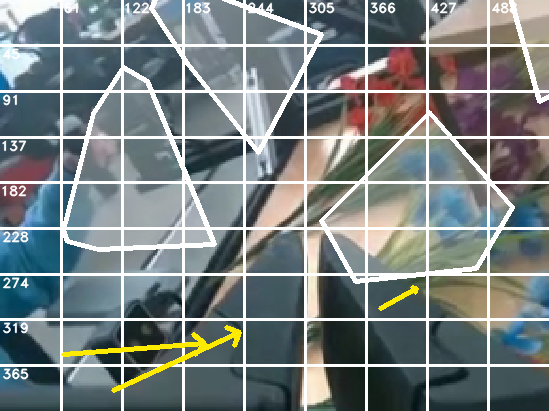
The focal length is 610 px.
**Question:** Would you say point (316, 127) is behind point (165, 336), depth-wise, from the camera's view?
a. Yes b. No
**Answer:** a

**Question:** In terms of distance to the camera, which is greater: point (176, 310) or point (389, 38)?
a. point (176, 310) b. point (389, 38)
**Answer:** b

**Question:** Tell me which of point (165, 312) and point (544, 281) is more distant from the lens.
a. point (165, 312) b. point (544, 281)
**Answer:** a

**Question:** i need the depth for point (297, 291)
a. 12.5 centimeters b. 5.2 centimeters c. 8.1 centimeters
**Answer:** c

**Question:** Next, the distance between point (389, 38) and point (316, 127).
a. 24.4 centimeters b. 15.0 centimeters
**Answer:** b

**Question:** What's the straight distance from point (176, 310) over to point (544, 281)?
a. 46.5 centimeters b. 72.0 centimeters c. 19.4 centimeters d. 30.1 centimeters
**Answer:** d

